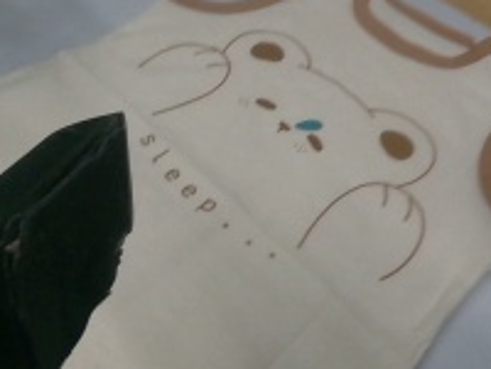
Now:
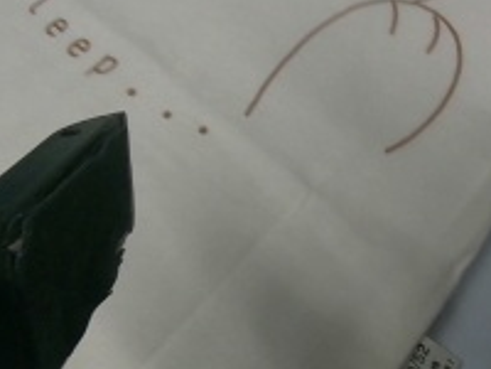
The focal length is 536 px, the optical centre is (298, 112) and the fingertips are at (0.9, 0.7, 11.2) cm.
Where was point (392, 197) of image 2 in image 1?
[383, 308]
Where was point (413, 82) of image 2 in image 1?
[396, 239]
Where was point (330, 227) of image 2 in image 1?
[349, 322]
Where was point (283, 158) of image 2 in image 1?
[320, 278]
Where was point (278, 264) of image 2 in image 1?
[318, 342]
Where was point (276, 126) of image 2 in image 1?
[316, 258]
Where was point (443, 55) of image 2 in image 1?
[413, 223]
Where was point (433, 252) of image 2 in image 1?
[406, 341]
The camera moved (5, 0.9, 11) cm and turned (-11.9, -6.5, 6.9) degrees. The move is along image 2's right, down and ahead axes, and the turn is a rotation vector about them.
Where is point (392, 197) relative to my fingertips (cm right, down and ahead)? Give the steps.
Match in image 1: (383, 308)
Lens distortion: small
With the camera's turn undone = (383, 308) rotated by (11.9, 6.5, -6.9) degrees = (457, 178)
Shift in x = 457 - 392 = 65 px
Pixels from centre = 457 - 298 = 159 px
Depth = (focal length * move right - pixels from centre * move ahead) / shift = (536 * 5 - 159 * 11) / 65 = (2680 - 1749) / 65 = 931 / 65 = 14.3 cm
Right of the camera = (x - centre x) * depth / focal length = (392 - 298) * 14.3 / 536 = 2.5 cm
Down from the camera = (y - centre y) * depth / focal length = (197 - 112) * 14.3 / 536 = 2.3 cm
From the fingertips = (right, down, depth) - fingertips = (2.5, 2.3, 14.3) - (0.9, 0.7, 11.2) = (1.6, 1.6, 3.1) cm
Would closing now pinch that exact spot? no
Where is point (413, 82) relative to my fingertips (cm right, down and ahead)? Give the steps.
Match in image 1: (396, 239)
Lens distortion: small
With the camera's turn undone = (396, 239) rotated by (11.9, 6.5, -6.9) degrees = (465, 111)
Shift in x = 465 - 413 = 52 px
Pixels from centre = 465 - 298 = 167 px
Depth = (focal length * move right - pixels from centre * move ahead) / shift = (536 * 5 - 167 * 11) / 52 = (2680 - 1837) / 52 = 843 / 52 = 16.2 cm
Right of the camera = (x - centre x) * depth / focal length = (413 - 298) * 16.2 / 536 = 3.5 cm
Down from the camera = (y - centre y) * depth / focal length = (82 - 112) * 16.2 / 536 = -0.9 cm
From the fingertips = (right, down, depth) - fingertips = (3.5, -0.9, 16.2) - (0.9, 0.7, 11.2) = (2.6, -1.6, 5.0) cm
Would closing now pinch that exact spot? no
